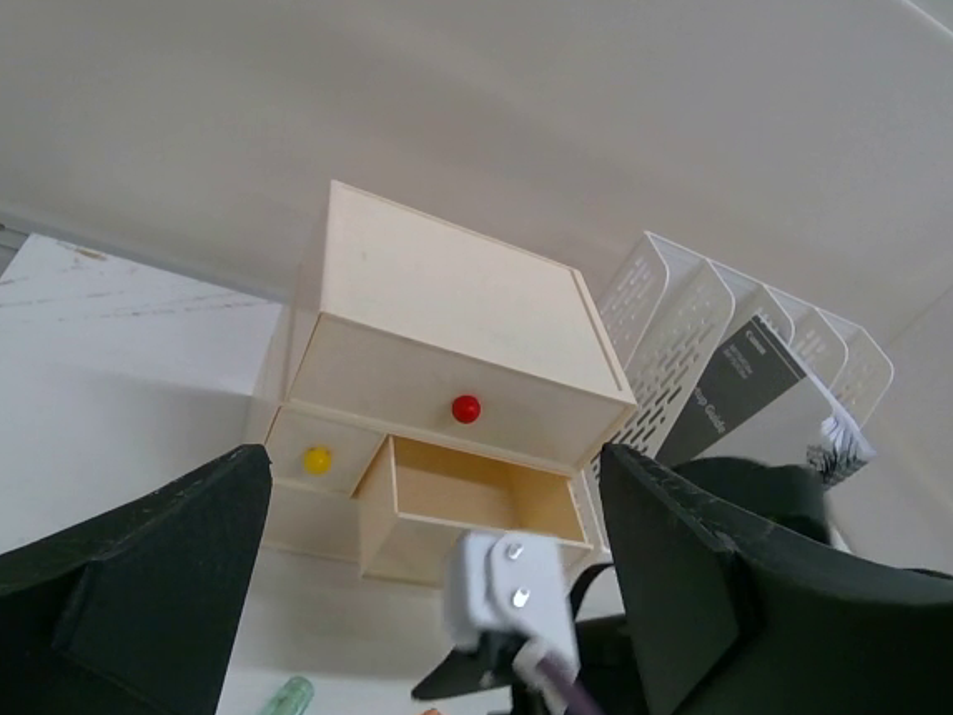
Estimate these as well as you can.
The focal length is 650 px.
Where should a robot be, left or right of the yellow knob, to push it away from the side edge of the picture it's nearest?
=> left
If the yellow knob were pushed directly toward the centre of the photo, which way would it move in the image, left or right?
=> right
